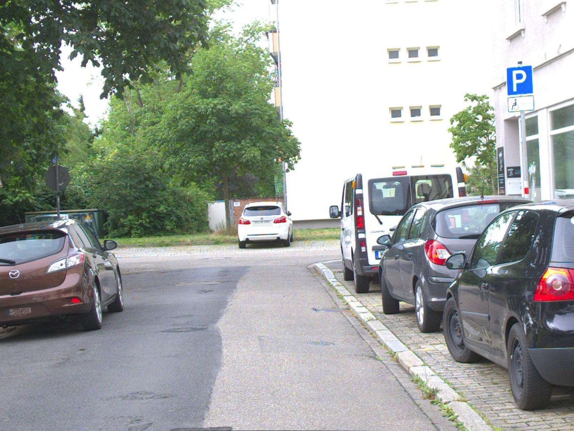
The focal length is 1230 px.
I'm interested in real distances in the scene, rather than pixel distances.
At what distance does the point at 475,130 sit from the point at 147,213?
15845 mm

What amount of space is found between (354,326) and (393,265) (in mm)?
1179

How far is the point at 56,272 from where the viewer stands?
1491cm

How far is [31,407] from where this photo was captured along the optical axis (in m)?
9.63

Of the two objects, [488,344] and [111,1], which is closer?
[488,344]

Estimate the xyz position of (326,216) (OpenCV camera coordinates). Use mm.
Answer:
(1844, 20, 58004)

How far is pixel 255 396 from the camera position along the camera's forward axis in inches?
379

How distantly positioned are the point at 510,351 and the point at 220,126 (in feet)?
124

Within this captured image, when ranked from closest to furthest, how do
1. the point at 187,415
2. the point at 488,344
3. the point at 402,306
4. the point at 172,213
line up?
1. the point at 187,415
2. the point at 488,344
3. the point at 402,306
4. the point at 172,213

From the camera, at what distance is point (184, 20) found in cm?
2670

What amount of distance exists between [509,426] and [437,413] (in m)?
0.76

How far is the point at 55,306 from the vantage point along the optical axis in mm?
14812

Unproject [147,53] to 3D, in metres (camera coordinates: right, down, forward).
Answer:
(-2.90, -3.35, 25.53)

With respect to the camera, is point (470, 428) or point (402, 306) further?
point (402, 306)

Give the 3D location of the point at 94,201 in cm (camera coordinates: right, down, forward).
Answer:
(-907, -66, 5784)

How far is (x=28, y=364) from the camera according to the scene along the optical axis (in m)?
12.5

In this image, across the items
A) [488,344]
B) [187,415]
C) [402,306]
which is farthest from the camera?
[402,306]

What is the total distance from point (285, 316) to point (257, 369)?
17.6 feet

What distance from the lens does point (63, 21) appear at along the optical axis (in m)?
24.3

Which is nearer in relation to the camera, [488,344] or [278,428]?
[278,428]

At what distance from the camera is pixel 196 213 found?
56.3 meters

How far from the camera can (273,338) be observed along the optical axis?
44.7 ft

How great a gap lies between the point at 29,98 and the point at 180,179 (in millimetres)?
30235
